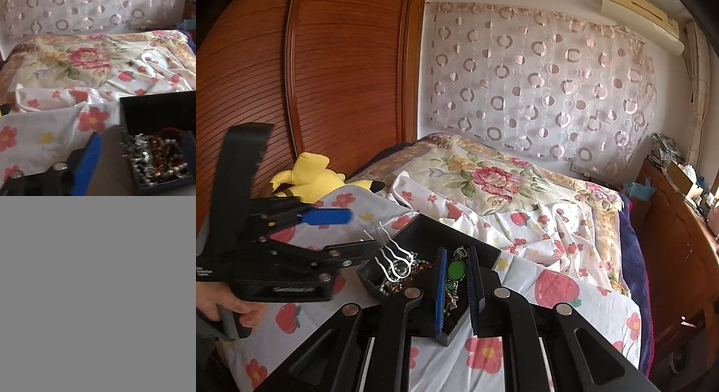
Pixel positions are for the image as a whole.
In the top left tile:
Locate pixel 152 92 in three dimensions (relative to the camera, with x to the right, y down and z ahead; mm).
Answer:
(212, -20, 603)

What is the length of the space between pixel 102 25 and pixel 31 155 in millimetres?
1893

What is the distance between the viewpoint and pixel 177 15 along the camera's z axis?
175.9 cm

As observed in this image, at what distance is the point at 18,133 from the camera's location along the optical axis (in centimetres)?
26.4

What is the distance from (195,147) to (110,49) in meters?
1.025

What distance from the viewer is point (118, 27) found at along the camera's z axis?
188.8 centimetres

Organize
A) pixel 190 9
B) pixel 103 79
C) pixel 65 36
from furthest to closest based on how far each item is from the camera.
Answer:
pixel 190 9, pixel 65 36, pixel 103 79

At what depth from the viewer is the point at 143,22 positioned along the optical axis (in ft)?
5.990

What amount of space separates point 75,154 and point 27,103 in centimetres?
58.9

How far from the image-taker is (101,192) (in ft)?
0.602

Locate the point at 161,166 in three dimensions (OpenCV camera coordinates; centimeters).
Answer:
(7.8, 9.1, 18.5)

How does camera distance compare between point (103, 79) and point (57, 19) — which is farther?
point (57, 19)

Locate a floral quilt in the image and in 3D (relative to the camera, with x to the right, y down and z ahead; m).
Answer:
[90,54], at (-0.056, -0.274, 1.009)

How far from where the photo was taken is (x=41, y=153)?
9.16 inches

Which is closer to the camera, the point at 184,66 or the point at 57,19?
the point at 184,66

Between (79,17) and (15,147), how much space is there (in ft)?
5.999

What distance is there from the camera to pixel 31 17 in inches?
65.63

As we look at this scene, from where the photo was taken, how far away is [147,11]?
1.727 meters
